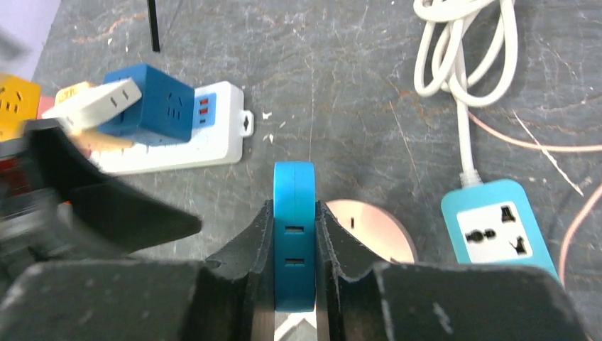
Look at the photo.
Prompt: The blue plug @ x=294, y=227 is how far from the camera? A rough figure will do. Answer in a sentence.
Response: Looking through the camera, the blue plug @ x=294, y=227 is about 119 millimetres away.

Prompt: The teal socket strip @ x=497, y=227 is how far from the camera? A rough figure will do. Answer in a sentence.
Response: Looking through the camera, the teal socket strip @ x=497, y=227 is about 189 millimetres away.

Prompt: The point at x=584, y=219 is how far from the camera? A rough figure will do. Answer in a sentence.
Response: Looking through the camera, the point at x=584, y=219 is about 195 millimetres away.

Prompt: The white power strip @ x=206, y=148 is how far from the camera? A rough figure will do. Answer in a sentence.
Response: Looking through the camera, the white power strip @ x=206, y=148 is about 299 millimetres away.

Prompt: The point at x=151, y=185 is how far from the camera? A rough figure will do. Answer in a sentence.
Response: Looking through the camera, the point at x=151, y=185 is about 366 millimetres away.

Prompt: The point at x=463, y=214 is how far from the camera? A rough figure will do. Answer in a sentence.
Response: Looking through the camera, the point at x=463, y=214 is about 197 millimetres away.

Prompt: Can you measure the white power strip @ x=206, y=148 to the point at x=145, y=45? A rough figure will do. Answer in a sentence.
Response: The distance of the white power strip @ x=206, y=148 from the point at x=145, y=45 is about 222 millimetres.

